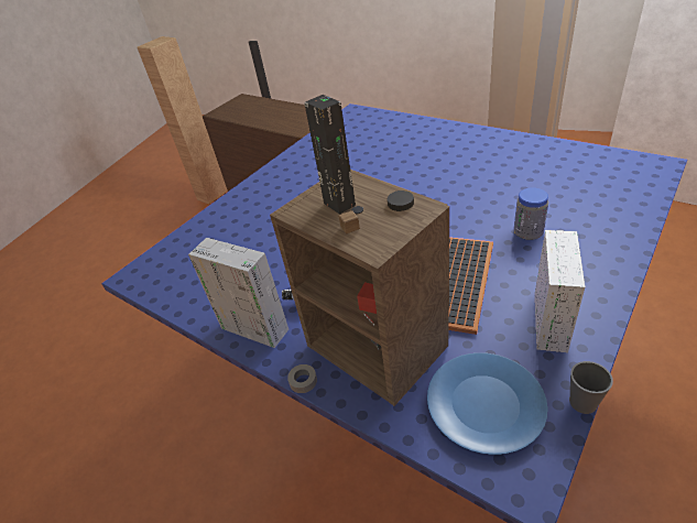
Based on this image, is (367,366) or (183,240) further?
(183,240)

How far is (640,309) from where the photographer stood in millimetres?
2077

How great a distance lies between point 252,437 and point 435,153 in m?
1.240

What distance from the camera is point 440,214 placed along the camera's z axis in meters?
0.779

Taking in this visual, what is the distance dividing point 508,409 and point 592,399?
14.3 cm

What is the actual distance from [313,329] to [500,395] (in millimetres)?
394

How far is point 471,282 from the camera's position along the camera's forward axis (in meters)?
1.132

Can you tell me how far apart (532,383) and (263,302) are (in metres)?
0.543

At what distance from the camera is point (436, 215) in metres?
0.777

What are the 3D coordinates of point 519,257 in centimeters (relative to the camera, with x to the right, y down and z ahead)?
(41.7, -1.1, 119.7)

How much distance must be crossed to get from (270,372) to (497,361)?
46.3 centimetres

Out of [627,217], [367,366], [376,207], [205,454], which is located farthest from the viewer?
[205,454]

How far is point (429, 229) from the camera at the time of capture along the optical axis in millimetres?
771

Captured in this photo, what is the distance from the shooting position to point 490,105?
7.889 ft

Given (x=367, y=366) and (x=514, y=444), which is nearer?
(x=514, y=444)

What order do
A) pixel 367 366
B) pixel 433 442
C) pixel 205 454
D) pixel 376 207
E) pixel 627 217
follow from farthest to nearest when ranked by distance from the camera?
1. pixel 205 454
2. pixel 627 217
3. pixel 367 366
4. pixel 433 442
5. pixel 376 207

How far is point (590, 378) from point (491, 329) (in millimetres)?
218

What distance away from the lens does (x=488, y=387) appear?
93.3 cm

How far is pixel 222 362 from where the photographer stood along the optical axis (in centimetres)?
215.2

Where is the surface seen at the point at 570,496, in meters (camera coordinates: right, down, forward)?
(0.708, 0.747, 1.559)

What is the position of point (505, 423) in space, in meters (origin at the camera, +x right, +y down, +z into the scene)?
(0.281, 0.289, 0.873)

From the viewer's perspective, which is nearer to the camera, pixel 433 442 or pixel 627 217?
pixel 433 442

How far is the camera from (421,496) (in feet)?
5.309
